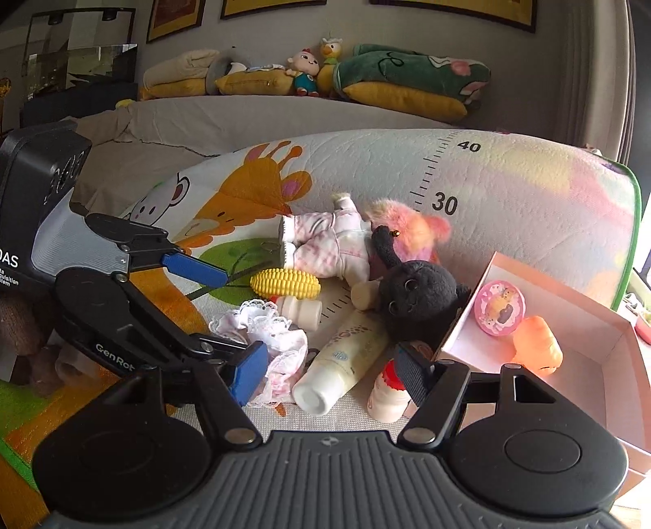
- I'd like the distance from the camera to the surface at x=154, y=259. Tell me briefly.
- 19.9 cm from the camera.
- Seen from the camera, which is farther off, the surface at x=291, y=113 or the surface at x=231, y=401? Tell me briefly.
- It's the surface at x=291, y=113.
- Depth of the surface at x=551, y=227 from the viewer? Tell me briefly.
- It's about 28.3 cm away.
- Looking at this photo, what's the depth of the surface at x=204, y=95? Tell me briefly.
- I'd say 133.4 cm.
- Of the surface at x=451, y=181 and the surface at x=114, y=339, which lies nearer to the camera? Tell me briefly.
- That would be the surface at x=114, y=339.
